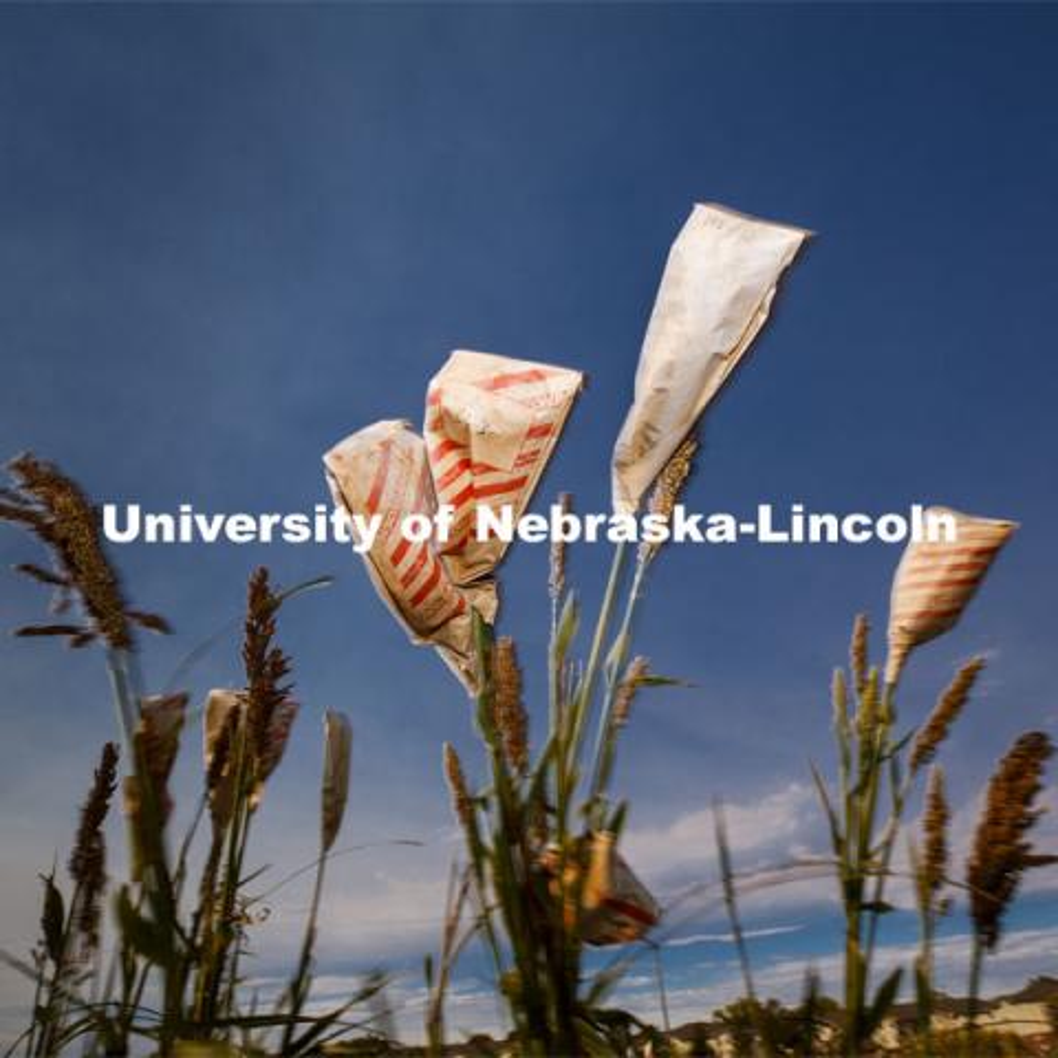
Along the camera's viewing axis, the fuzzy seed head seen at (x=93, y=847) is 76.0in out.
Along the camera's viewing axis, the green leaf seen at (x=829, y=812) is 73.4in out.
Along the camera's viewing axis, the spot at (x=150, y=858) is 67.1in out.
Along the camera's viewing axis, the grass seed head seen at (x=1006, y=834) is 66.7in out.
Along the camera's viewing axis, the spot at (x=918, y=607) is 82.6in out.
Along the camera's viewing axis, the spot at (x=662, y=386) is 76.9in out.
